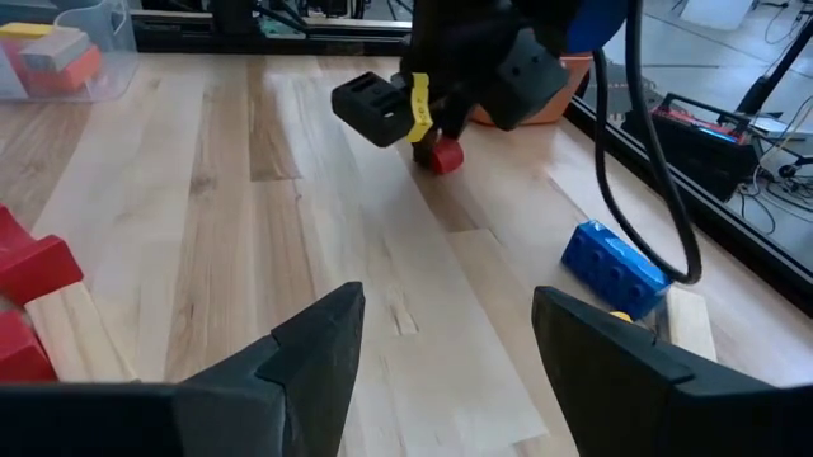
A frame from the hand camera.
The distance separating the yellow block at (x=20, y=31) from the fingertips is 44 cm.
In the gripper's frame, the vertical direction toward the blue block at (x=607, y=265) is down.
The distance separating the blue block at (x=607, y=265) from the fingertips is 19 cm.
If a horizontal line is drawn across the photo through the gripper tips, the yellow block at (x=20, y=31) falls above it.
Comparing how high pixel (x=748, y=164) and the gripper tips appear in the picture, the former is higher.
